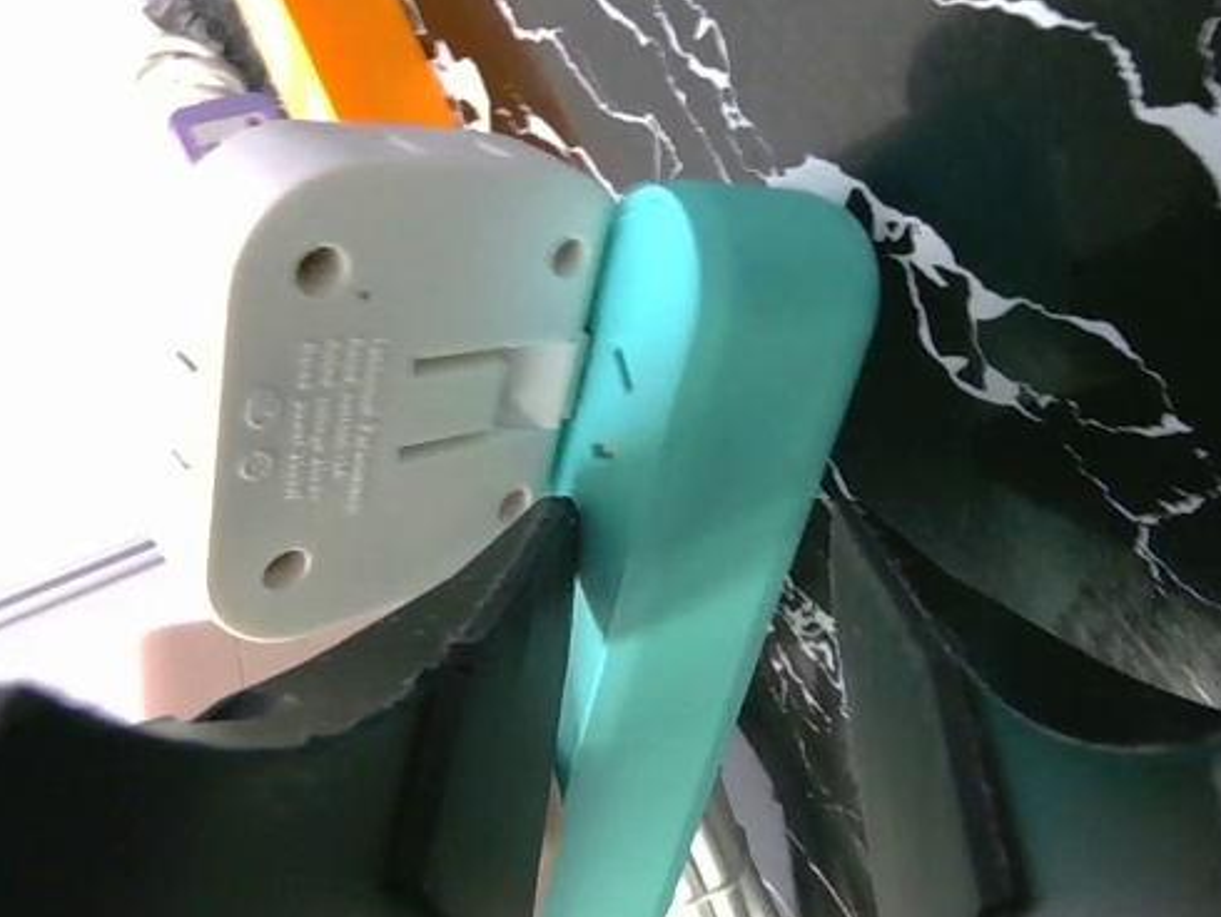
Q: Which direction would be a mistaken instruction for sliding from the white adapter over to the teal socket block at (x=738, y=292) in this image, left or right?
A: left
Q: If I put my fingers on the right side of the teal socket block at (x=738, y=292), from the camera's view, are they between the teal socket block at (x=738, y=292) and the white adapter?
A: no
